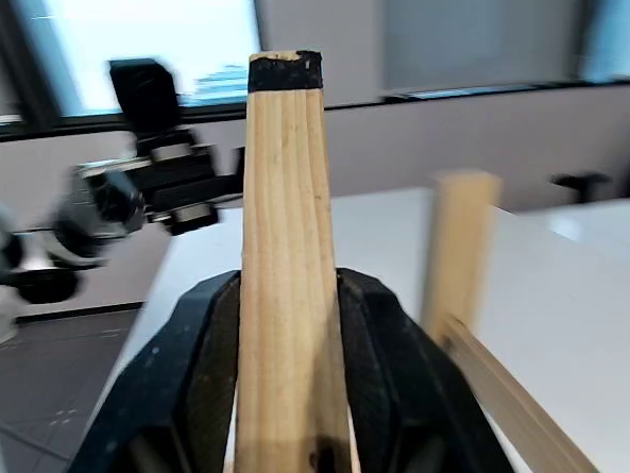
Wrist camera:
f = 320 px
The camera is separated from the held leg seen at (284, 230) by 4 inches.
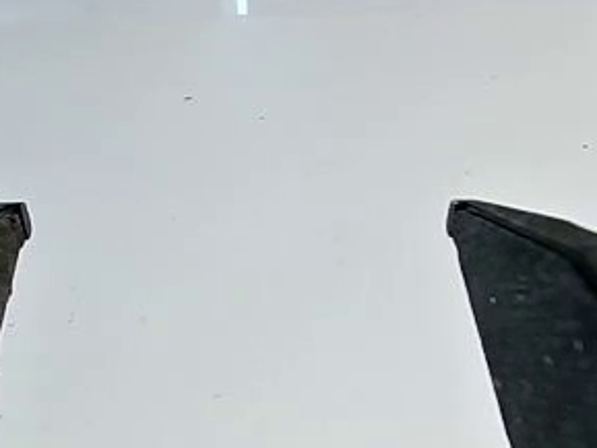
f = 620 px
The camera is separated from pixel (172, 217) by 11 inches.
